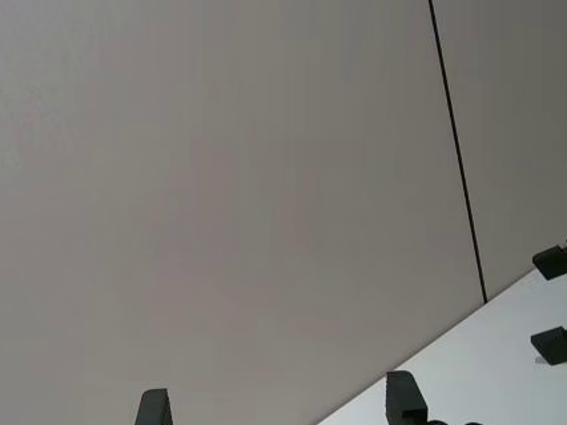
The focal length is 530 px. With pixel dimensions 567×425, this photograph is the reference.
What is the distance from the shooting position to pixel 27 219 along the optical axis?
28.2 centimetres

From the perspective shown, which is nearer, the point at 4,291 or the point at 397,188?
the point at 4,291

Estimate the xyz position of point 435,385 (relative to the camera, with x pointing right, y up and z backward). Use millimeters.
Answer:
(119, -136, -413)

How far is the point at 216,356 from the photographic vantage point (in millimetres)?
353

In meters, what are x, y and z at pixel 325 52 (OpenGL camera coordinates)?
(0.029, 0.113, -0.377)

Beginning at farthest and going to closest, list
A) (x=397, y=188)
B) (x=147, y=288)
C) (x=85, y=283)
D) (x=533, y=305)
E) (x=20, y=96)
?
(x=533, y=305) > (x=397, y=188) > (x=147, y=288) > (x=85, y=283) > (x=20, y=96)

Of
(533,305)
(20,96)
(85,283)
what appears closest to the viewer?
(20,96)

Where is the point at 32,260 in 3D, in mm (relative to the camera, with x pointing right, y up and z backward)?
(-140, -27, -285)

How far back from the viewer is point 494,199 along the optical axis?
49.4 centimetres

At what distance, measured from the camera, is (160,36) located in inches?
12.29

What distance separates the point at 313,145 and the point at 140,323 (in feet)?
0.560

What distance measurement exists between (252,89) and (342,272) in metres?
0.154

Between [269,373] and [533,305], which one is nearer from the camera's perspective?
[269,373]

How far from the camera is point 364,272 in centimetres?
41.6

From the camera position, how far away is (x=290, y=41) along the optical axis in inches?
14.22

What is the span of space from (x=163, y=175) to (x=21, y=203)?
0.270 feet

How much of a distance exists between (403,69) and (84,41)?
9.60 inches

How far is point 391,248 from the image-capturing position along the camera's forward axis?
0.431 m

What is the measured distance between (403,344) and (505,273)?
0.456ft

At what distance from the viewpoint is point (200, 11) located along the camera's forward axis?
324 millimetres

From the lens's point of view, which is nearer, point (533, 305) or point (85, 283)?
point (85, 283)

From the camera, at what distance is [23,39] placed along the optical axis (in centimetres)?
27.3

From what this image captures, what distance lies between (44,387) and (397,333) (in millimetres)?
277
